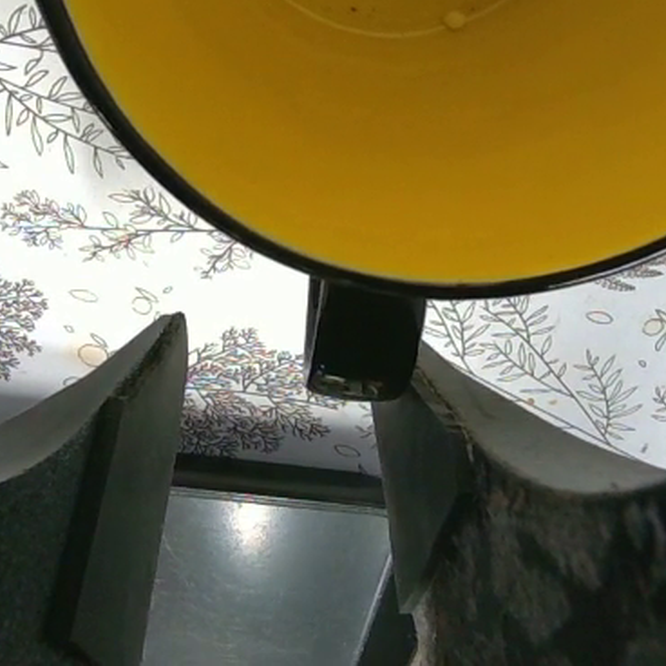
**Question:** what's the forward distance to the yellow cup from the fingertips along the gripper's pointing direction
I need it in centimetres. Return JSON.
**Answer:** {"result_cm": 4}

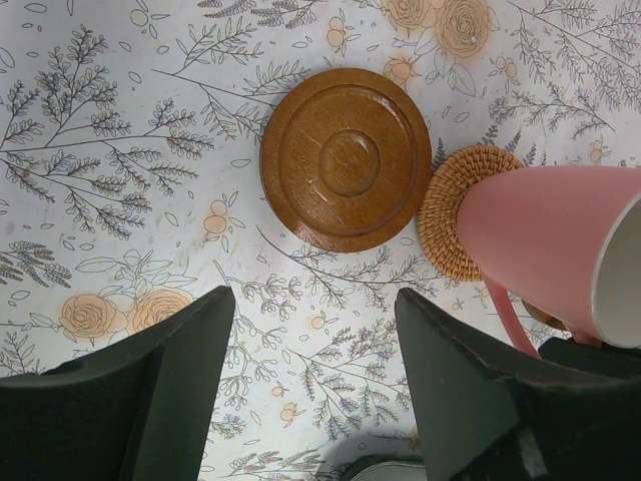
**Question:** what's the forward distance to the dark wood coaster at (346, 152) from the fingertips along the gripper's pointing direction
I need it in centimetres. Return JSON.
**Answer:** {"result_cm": 11}

